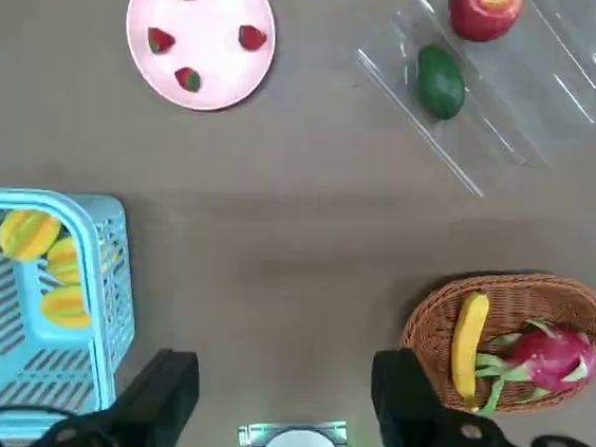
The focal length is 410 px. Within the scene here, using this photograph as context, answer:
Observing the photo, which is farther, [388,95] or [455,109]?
[388,95]

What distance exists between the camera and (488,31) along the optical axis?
43.4 cm

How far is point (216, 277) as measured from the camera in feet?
2.201

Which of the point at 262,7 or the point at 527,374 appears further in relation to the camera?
the point at 527,374

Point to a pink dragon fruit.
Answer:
(545, 353)

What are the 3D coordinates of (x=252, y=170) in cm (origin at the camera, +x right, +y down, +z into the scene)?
(-6.9, -8.0, 62.6)

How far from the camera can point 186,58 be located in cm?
57.8

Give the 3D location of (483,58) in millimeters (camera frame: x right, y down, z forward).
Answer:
(270, -240, 583)

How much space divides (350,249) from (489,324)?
0.897 feet

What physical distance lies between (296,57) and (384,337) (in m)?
0.473

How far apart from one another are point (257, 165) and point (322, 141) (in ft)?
0.346

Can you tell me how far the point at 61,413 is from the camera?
1.819ft

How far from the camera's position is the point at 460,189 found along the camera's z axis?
63.2cm

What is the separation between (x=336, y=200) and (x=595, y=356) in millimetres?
469

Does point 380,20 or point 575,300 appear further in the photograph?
point 575,300

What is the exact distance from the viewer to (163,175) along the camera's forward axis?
63.0cm

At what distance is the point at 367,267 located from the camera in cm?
66.6

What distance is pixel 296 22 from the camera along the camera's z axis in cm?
57.4
